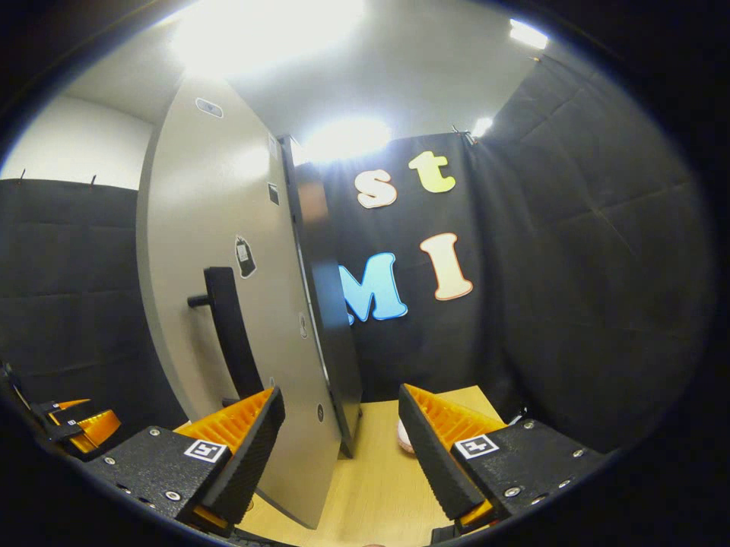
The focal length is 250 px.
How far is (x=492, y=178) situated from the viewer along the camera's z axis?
866 millimetres

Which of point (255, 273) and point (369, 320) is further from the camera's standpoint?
point (369, 320)

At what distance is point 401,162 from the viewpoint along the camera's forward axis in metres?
1.087

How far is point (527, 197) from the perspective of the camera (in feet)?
2.273

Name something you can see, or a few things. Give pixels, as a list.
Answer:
- black bar handle (231, 334)

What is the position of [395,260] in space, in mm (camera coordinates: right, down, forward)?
(122, -56, 951)

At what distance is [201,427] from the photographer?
0.072 m

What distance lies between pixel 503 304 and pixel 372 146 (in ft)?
3.520

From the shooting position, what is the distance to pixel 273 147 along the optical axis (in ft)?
1.307

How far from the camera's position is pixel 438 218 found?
97.5 centimetres

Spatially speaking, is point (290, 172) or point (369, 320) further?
point (369, 320)

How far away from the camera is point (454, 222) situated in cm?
95.6

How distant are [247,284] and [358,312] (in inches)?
27.22

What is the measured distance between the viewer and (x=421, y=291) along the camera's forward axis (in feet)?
2.966

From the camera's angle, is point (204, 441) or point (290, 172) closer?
point (204, 441)

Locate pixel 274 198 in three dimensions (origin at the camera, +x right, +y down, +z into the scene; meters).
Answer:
(-0.148, -0.143, 0.367)

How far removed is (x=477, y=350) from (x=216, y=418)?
93.7 cm

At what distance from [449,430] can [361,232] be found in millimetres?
968
